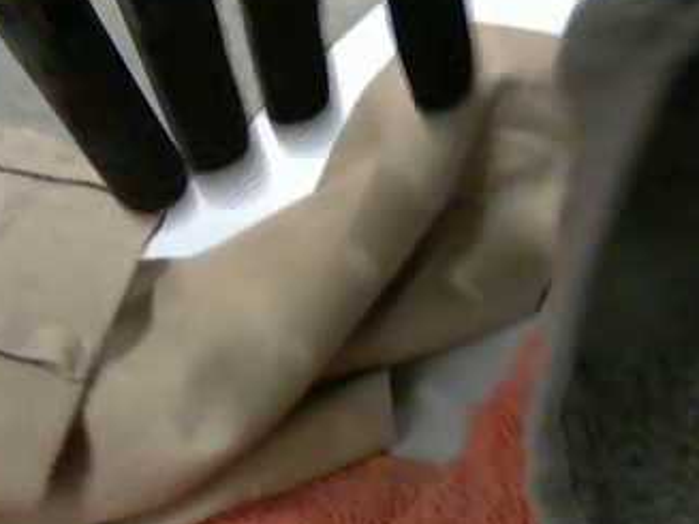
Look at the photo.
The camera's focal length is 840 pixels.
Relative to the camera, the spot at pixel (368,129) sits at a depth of 0.236 m.
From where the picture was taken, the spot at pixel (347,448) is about 0.196 m away.
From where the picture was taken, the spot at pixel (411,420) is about 0.201 m away.
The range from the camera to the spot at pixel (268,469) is 0.190 m.
